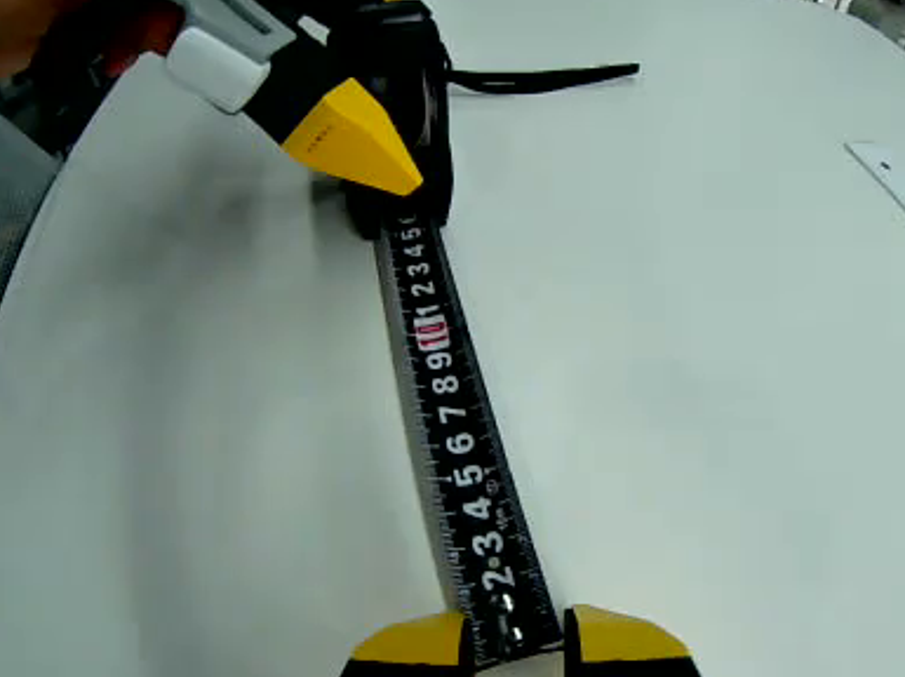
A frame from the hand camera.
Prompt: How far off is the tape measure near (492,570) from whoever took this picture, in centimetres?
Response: 11.9cm

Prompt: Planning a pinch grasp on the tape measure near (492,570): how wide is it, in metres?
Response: 0.024m

